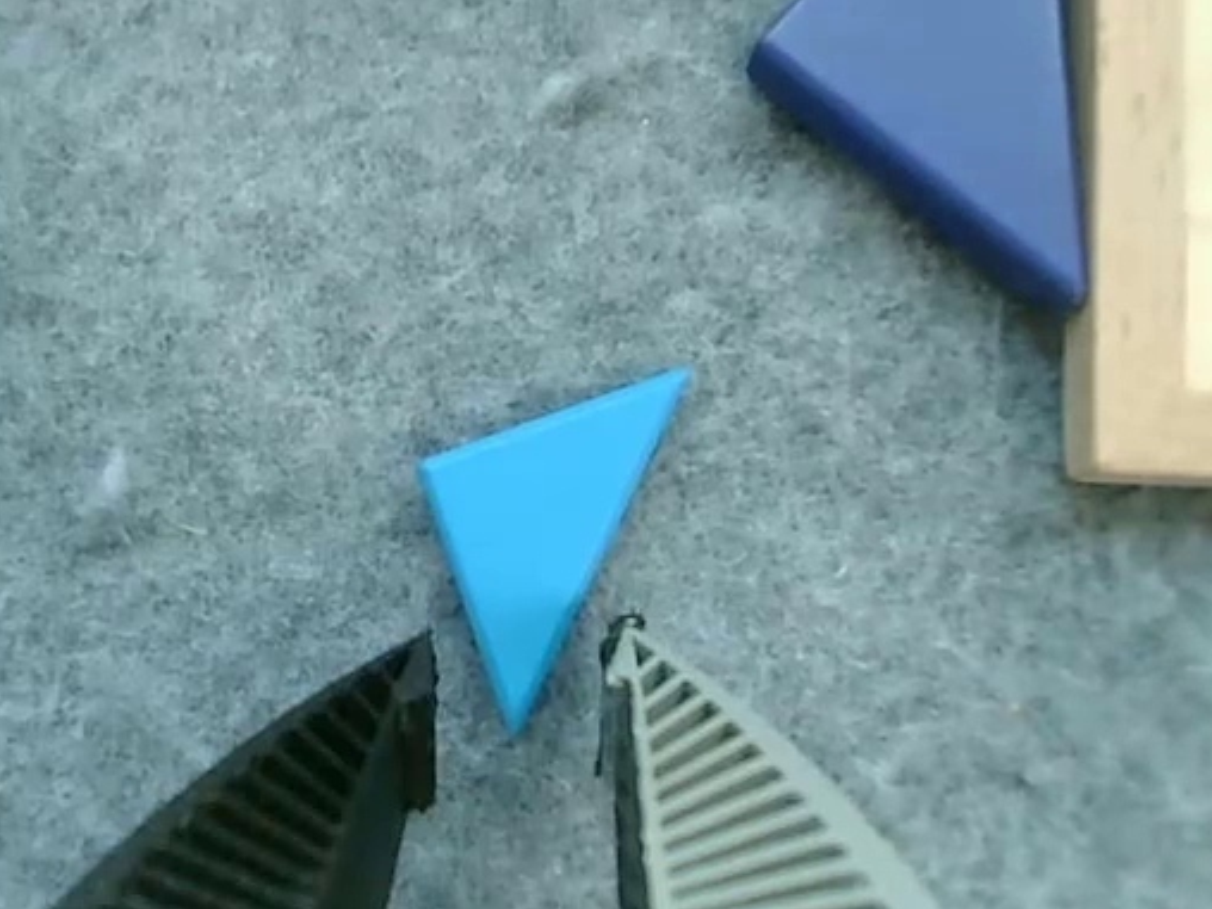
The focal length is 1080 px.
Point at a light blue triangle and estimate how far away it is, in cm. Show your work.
Location: (530, 499)
Endpoints: (420, 465), (602, 553)
Apparent size = sqrt((602 - 420)^2 + (553 - 465)^2) = 202 px
Actual size: about 2.4 cm
Depth = focal length * actual size / apparent size = 1080 * 2.4 / 202 = 12.8 cm
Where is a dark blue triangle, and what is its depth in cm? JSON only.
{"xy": [919, 58], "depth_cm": 12.4}
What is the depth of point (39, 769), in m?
0.142
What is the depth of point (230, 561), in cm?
14.1
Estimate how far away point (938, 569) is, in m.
0.128
